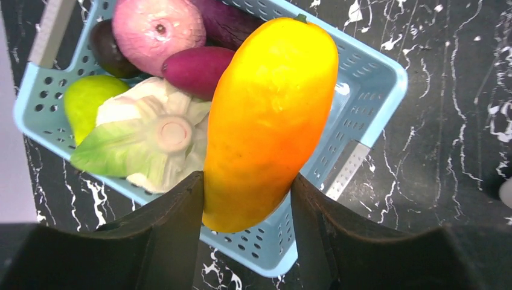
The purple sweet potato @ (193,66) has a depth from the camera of 203 mm.
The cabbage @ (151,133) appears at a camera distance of 223 mm.
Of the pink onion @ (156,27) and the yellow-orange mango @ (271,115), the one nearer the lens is the yellow-orange mango.
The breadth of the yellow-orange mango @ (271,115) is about 51 mm.
